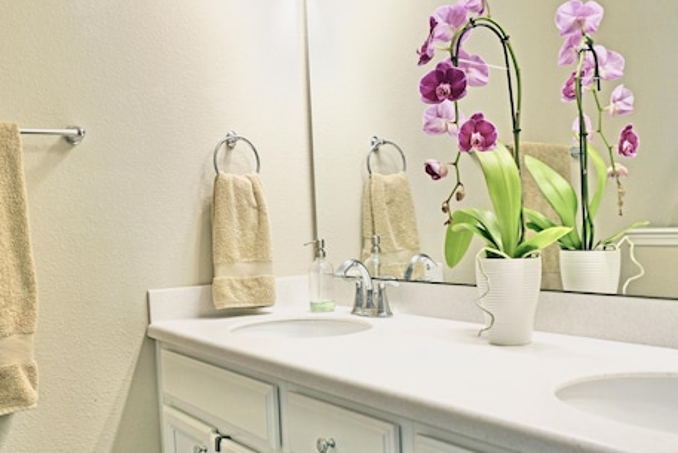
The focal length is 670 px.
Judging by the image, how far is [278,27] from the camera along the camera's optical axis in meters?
2.10

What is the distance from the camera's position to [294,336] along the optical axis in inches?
72.3

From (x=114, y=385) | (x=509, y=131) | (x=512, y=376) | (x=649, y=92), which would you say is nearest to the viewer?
(x=512, y=376)

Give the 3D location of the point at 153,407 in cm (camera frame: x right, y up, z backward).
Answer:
(-51, -50, -183)

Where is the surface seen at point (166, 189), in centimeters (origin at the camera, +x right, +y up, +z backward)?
(-48, 10, -187)

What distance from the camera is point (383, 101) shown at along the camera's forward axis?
192 cm

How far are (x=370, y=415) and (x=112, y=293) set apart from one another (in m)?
0.98

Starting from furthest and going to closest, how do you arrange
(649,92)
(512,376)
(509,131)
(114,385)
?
(114,385) > (509,131) > (649,92) > (512,376)

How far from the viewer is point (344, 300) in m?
2.04

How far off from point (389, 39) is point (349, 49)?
0.55 ft

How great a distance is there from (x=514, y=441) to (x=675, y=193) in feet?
2.15

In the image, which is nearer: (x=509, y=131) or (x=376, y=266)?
(x=509, y=131)

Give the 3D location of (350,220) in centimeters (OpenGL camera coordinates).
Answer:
(4, 2, -202)

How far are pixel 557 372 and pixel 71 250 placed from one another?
124cm

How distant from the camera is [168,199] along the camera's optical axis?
73.7 inches

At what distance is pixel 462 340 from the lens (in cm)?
136

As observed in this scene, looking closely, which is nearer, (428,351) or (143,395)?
(428,351)

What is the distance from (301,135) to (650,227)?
1179mm

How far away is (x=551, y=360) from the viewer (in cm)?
112

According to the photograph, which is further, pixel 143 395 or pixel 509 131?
pixel 143 395

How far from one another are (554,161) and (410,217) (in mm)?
508

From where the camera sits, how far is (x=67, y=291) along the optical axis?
5.58 ft

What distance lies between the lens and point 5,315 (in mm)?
1535
